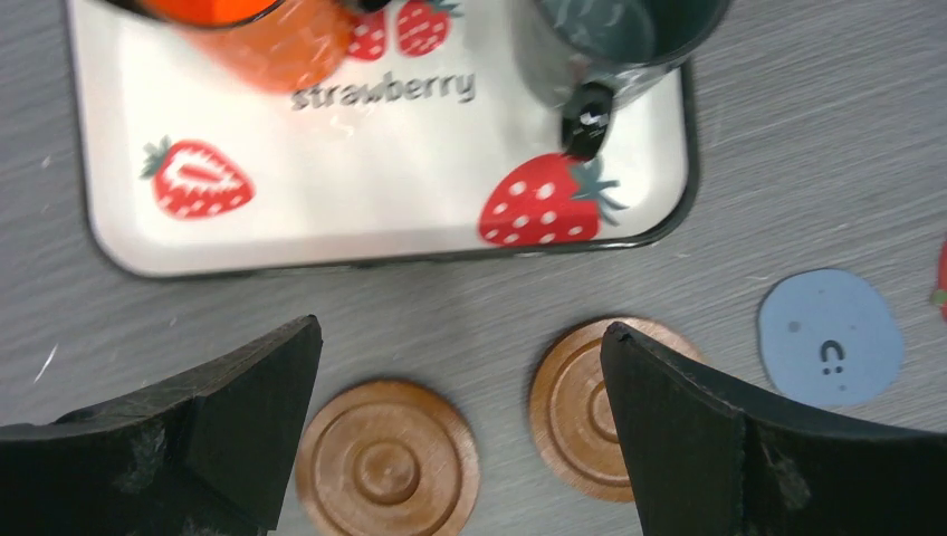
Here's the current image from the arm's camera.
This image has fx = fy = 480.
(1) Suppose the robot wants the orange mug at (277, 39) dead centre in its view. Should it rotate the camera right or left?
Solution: left
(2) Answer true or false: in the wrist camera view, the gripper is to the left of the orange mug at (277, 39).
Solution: false
